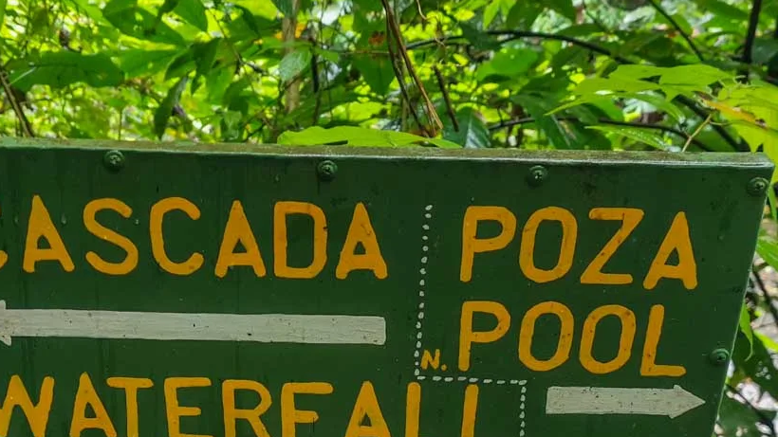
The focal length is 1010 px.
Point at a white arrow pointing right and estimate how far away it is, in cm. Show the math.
Position in the image: (620, 401)
Opposite edges: (546, 400), (704, 402)
Span in the image = √((704 − 546)² + (402 − 400)²) = 158 px
Actual span ≈ 10.1 cm
Depth = focal length × actual span / span in the image = 1010 × 10.1 / 158 = 64.6 cm
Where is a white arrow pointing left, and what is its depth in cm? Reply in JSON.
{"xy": [180, 325], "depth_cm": 63.7}
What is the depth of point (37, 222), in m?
0.622
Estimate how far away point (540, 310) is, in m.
0.630
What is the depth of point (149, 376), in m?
0.650
